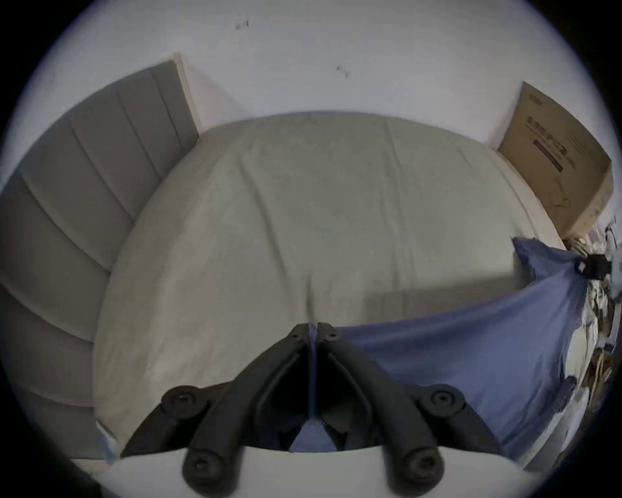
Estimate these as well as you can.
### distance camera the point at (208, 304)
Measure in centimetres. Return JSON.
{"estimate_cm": 22}

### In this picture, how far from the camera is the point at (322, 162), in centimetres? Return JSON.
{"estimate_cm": 37}

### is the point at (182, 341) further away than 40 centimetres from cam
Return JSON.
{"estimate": false}

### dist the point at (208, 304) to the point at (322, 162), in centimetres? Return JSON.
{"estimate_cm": 35}

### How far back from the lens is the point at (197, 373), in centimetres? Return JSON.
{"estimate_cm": 17}

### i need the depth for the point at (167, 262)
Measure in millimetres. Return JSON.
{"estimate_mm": 257}

